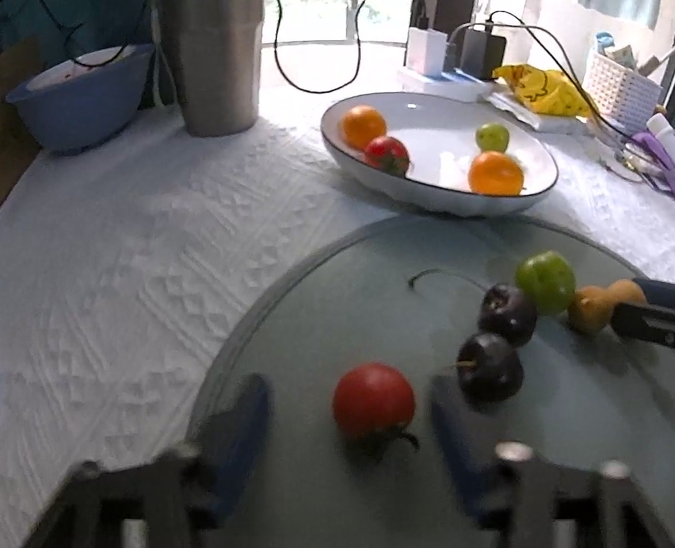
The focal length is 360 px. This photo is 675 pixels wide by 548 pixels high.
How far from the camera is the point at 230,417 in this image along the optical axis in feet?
0.286

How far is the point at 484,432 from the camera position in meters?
0.078

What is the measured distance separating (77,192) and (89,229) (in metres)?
0.062

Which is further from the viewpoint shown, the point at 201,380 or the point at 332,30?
the point at 332,30

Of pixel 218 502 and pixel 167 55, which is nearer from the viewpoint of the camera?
pixel 218 502

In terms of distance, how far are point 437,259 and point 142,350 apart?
15.3 cm

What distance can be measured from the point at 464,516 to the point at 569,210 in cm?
23.6

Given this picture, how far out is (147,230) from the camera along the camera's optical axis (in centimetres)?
19.0

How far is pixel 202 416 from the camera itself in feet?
0.389

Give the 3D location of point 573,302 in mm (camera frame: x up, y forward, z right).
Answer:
(-13, 147, 118)

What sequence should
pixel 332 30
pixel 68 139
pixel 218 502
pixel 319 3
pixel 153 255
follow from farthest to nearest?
pixel 332 30 > pixel 319 3 > pixel 68 139 > pixel 153 255 > pixel 218 502

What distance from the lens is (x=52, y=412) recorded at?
0.358 ft

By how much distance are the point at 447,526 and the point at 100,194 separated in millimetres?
288

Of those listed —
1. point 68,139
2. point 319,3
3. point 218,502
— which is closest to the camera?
point 218,502

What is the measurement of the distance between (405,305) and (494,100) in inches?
13.38

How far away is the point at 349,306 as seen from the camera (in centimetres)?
15.8

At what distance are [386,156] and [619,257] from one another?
0.183 metres

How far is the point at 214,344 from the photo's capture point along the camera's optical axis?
0.468 ft

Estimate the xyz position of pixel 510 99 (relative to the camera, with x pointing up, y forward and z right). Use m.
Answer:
(0.215, 0.352, 0.206)

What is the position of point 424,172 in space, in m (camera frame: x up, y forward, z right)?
(0.072, 0.237, 0.061)

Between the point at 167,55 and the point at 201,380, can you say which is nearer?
the point at 201,380

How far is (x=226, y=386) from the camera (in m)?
0.128

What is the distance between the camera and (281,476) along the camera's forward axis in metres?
0.106
